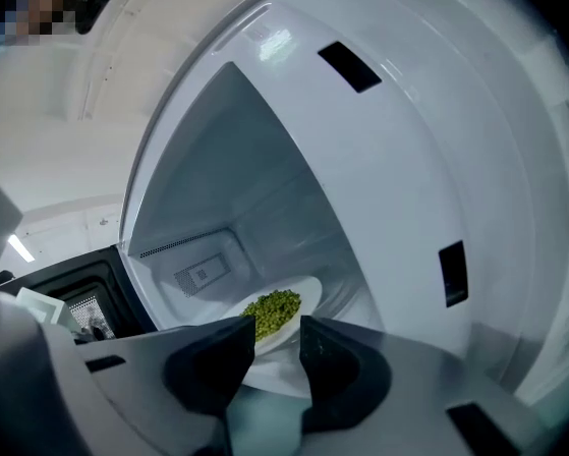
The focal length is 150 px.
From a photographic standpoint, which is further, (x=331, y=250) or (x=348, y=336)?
(x=331, y=250)

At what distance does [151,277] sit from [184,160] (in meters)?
0.213

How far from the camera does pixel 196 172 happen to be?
0.404ft

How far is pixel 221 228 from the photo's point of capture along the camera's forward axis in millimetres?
369

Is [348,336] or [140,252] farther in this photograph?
[140,252]

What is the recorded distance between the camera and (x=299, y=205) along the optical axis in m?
0.329

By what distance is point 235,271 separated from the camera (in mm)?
375

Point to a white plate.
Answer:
[310, 288]

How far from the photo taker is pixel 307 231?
33.9 cm

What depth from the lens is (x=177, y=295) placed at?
0.226m

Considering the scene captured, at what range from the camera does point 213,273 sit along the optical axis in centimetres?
32.5

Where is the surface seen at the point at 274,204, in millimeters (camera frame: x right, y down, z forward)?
(-23, -55, 350)

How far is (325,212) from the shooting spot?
31.3 centimetres

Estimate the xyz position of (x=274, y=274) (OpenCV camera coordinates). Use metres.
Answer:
(-0.026, 0.122, 0.391)

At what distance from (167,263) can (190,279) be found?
6.3cm

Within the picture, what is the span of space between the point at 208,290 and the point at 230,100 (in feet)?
1.089

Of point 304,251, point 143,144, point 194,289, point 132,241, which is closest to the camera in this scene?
point 143,144

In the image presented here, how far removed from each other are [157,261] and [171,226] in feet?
0.269
